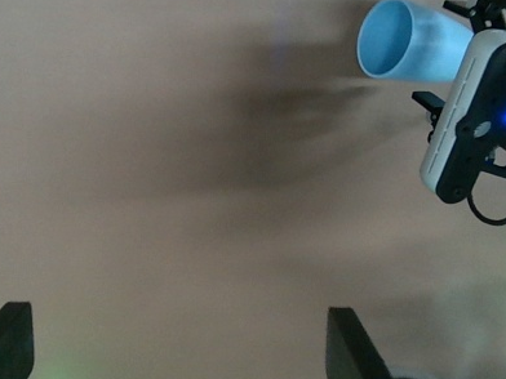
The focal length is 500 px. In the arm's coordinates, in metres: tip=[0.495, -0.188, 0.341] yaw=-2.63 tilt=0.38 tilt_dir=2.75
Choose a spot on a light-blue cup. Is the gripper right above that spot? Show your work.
Light-blue cup: pixel (407, 40)
Spot straight below the gripper: (113, 80)
Offset right in the picture ≈ 0.276 m
Offset up in the picture ≈ 0.033 m
Picture right, in the arm's axes = (cos(yaw), sin(yaw)) = (cos(-2.63), sin(-2.63)) = (-0.872, -0.490)
Picture up, in the arm's axes = (-sin(yaw), cos(yaw)) = (0.490, -0.872)
Move = offset right × picture right + offset up × picture up = 0.276 × (-0.872, -0.490) + 0.033 × (0.490, -0.872) = (-0.225, -0.164) m
Target = tip + move = (0.495, -0.188) + (-0.225, -0.164) = (0.270, -0.352) m
Distance to move = √((-0.225)² + (-0.164)²) = 0.278 m
Lined up (within 0.02 m)? 0.278 ≥ 0.02, so no
